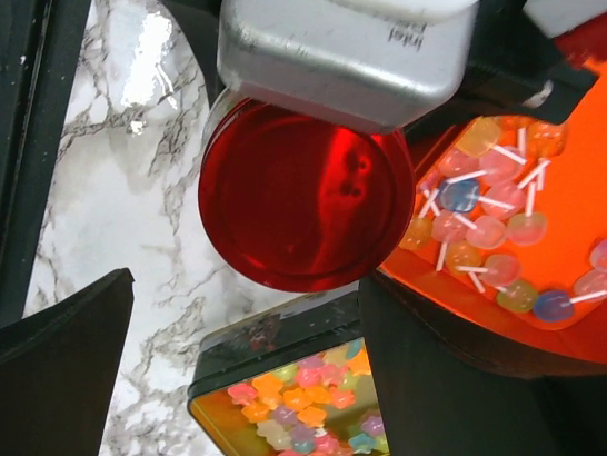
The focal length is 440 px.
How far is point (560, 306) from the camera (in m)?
0.278
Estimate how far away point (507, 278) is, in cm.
27.3
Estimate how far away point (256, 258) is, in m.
0.125
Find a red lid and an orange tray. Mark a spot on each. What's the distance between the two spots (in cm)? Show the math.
Red lid: pixel (306, 198), depth ≈ 11.5 cm
Orange tray: pixel (575, 201), depth ≈ 25.0 cm
Difference in the image plane ≈ 17.0 cm
Depth difference = 25.0 − 11.5 = 13.5 cm
Straight-line distance = √(difference in the image plane² + depth difference²) = √(17.0² + 13.5²) = 21.7 cm
